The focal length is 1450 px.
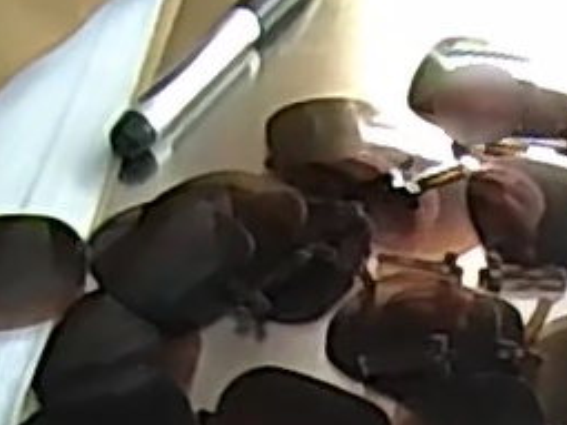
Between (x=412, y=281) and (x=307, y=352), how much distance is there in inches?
1.80

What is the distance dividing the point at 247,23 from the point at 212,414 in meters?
0.19

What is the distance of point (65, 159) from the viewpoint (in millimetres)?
544

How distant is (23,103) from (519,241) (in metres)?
0.22

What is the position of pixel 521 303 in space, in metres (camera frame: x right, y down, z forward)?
(0.081, 0.031, 0.486)

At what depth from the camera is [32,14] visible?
0.57 meters

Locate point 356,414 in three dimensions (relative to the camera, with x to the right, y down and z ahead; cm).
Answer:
(2.3, 6.3, 45.2)

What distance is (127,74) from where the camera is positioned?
0.58m

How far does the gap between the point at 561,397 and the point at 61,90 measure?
0.745ft

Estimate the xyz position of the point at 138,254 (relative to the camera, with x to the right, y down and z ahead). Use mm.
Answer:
(-56, 17, 577)

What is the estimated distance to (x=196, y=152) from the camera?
0.56m

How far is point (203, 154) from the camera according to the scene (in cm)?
55.9

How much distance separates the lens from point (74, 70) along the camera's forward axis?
0.57 meters

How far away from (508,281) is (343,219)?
0.205ft

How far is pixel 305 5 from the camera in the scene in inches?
23.93

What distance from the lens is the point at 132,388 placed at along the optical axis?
541 mm

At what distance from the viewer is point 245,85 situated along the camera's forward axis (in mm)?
584
